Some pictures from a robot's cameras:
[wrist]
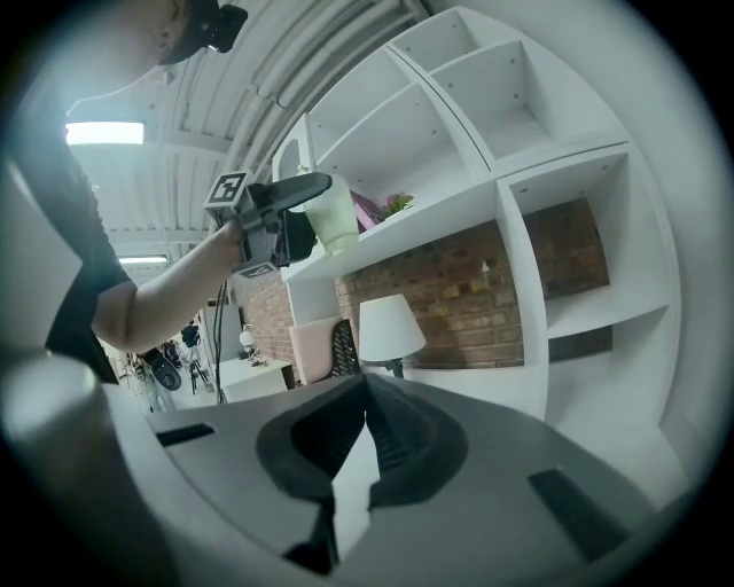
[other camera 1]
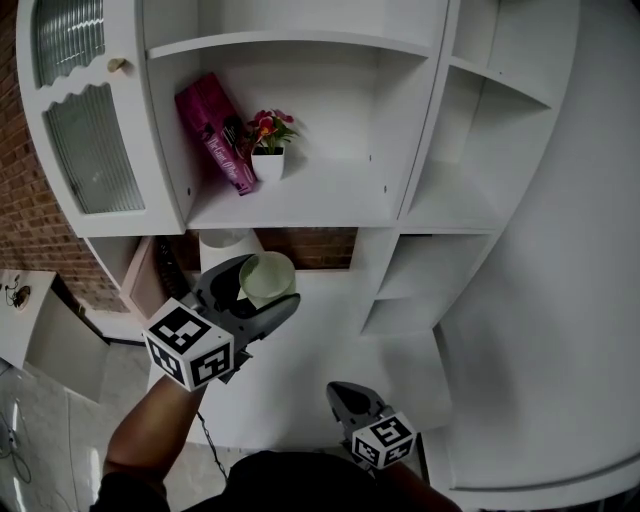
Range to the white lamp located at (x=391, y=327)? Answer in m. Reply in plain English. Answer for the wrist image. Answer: Roughly 0.458 m.
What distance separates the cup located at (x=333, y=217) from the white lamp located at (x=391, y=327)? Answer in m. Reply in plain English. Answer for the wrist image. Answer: The distance is about 0.323 m.
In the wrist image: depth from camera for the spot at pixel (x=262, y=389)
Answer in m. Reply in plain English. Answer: Looks like 1.149 m.
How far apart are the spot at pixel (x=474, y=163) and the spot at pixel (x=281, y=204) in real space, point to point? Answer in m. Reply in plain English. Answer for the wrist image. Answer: Best guess: 0.356 m.
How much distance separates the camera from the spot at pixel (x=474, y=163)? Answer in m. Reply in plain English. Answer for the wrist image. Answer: Somewhere near 0.262 m.
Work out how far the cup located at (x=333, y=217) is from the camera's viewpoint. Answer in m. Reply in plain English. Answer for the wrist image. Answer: That's 0.232 m.
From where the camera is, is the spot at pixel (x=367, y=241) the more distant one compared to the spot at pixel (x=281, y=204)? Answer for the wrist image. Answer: yes
